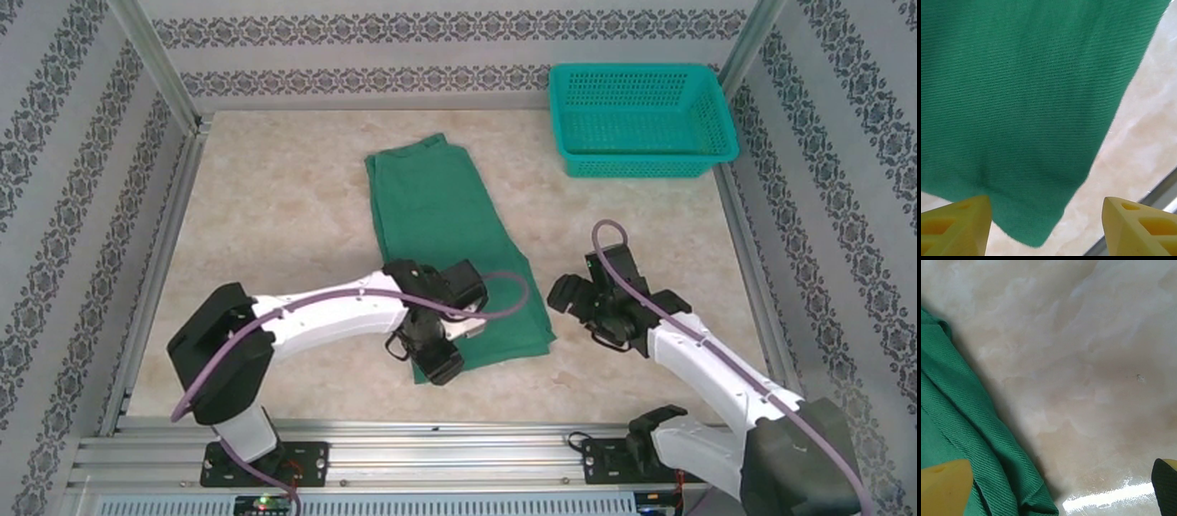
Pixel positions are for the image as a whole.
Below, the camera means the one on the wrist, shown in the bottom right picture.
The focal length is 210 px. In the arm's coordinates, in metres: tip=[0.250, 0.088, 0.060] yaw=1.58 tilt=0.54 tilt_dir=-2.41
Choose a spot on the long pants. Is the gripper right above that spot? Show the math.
Long pants: pixel (934, 436)
Going straight down, the gripper lands at: (1091, 438)
Offset right in the picture ≈ -0.127 m
Offset up in the picture ≈ -0.006 m
Picture right, in the arm's axes = (cos(yaw), sin(yaw)) = (cos(1.58), sin(1.58)) = (-0.009, 1.000)
Picture up, in the arm's axes = (-sin(yaw), cos(yaw)) = (-1.000, -0.009)
Move = offset right × picture right + offset up × picture up = -0.127 × (-0.009, 1.000) + (-0.006) × (-1.000, -0.009) = (0.007, -0.127) m
New position = tip + move = (0.250, 0.088) + (0.007, -0.127) = (0.257, -0.039) m
Length of the move = √(0.007² + (-0.127)²) = 0.127 m
Lined up (within 0.02 m)? 0.127 ≥ 0.02, so no
